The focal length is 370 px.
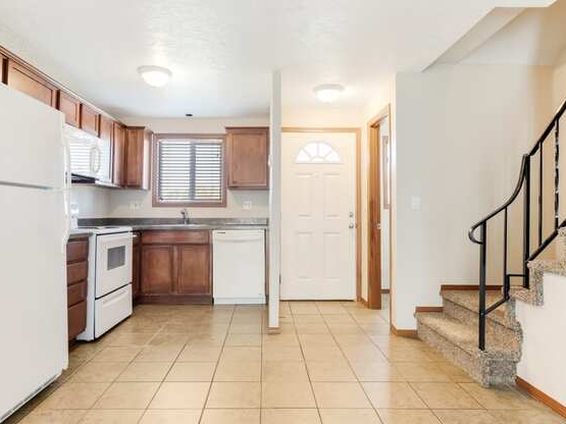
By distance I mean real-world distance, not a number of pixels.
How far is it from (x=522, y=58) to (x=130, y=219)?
4.75 meters

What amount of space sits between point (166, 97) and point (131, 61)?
99cm

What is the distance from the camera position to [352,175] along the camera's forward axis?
4.70 m

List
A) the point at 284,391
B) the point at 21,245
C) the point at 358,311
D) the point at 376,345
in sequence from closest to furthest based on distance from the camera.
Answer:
the point at 21,245, the point at 284,391, the point at 376,345, the point at 358,311

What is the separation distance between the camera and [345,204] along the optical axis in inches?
185

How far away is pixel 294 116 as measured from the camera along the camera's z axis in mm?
4631

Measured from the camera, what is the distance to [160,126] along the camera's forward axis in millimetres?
5054

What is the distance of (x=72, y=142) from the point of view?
353cm

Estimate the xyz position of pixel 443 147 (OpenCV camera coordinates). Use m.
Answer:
(1.43, -0.58, 3.38)

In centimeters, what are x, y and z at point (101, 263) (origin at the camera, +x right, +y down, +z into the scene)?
(-160, 45, 322)

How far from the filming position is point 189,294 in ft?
14.6

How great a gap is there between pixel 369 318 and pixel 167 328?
2.06 metres

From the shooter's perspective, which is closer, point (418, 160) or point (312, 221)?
point (418, 160)

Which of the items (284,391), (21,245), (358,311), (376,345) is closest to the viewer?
(21,245)

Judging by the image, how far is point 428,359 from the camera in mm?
2838

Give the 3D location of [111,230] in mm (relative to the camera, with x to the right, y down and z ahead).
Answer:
(-1601, 176, 3423)

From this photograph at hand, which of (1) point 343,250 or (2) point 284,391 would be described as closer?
(2) point 284,391

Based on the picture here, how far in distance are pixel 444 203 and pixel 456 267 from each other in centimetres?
58

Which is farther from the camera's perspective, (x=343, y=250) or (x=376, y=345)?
(x=343, y=250)

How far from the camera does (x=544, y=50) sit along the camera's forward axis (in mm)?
3328

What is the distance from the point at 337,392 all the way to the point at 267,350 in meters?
0.84

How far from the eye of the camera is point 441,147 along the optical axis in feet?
11.1

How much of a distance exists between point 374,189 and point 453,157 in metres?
1.13
